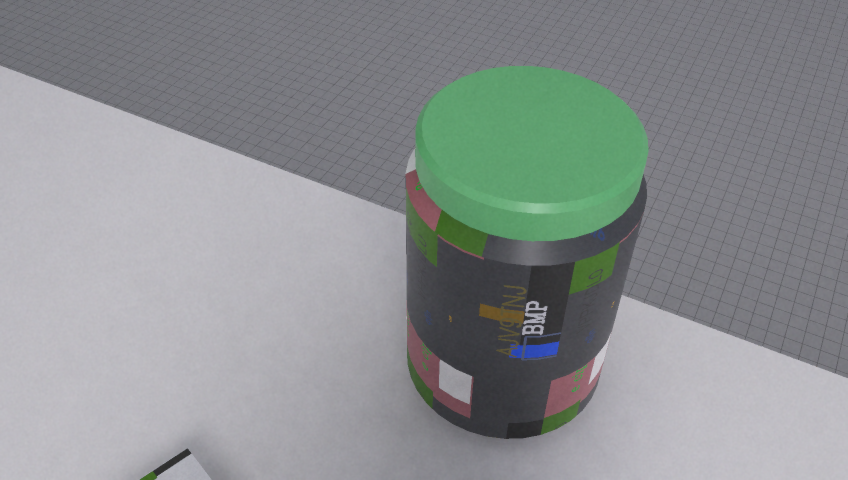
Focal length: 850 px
1. What's the distance to the surface at (614, 198) from the camera position (cm)? Return JSON.
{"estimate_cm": 24.2}
2. Need to know the nearer one: the surface at (524, 366) or the surface at (9, 304). Return JSON.
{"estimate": "surface at (524, 366)"}
3. Depth to the jar at (518, 245), please. Report lengths in cm. Return JSON.
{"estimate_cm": 24.8}
4. Can you tell how far the surface at (529, 310) is from the camera (cm)? Return JSON.
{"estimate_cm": 26.2}
5. Of the surface at (247, 132) and the surface at (472, 258), which sits deeper in the scene? Return JSON.
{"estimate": "surface at (247, 132)"}
